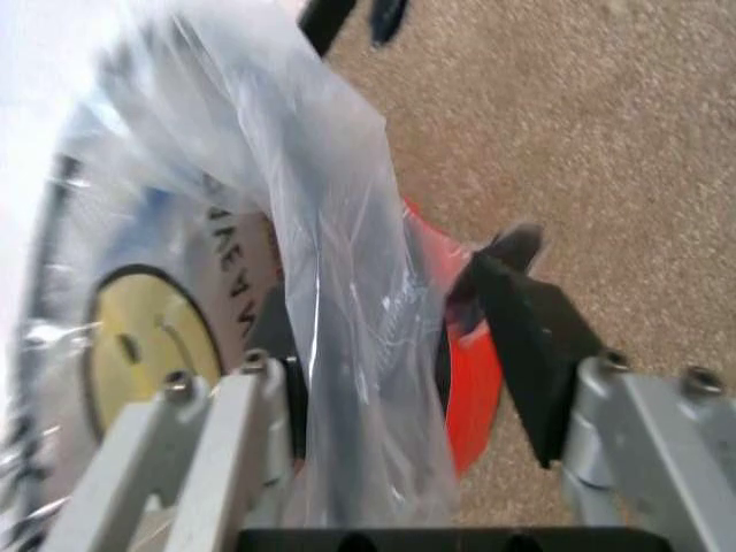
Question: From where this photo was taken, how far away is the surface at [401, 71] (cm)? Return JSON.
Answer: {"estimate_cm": 38.7}

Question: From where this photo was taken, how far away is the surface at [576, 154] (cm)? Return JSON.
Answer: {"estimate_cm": 29.2}

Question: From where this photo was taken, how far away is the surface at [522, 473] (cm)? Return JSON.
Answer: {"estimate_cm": 30.8}

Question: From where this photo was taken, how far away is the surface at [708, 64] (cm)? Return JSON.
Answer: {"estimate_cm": 24.9}

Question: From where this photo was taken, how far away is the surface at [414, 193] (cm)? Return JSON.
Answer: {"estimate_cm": 37.6}

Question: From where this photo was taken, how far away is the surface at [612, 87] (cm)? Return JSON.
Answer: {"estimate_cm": 28.0}

